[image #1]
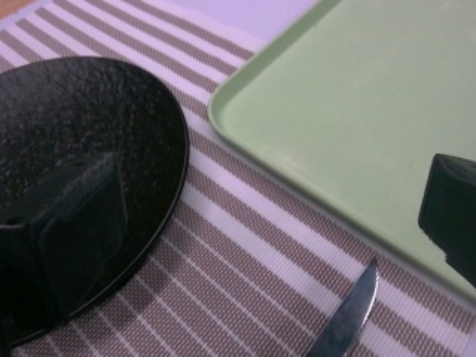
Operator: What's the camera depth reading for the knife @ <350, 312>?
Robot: 15.8 cm
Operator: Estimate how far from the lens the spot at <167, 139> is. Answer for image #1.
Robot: 21.0 cm
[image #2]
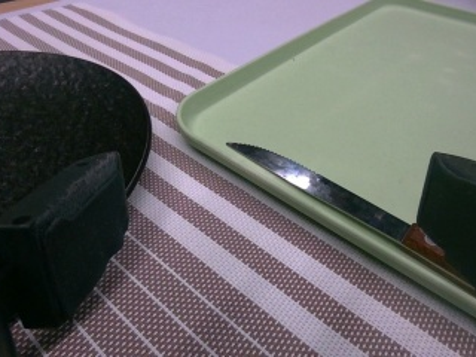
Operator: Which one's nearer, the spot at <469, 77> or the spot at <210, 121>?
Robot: The spot at <210, 121>
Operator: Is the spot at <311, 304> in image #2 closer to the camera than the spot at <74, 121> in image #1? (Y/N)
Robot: Y
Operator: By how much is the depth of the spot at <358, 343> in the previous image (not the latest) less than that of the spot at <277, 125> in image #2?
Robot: 5.8 cm
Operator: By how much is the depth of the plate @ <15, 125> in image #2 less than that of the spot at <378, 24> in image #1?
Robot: 8.3 cm
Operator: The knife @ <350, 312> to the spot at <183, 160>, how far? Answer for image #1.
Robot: 12.4 cm
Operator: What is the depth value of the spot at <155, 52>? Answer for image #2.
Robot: 28.8 cm
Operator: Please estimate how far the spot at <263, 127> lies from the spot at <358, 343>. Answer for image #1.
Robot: 14.2 cm
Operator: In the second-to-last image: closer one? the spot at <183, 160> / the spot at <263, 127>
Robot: The spot at <183, 160>
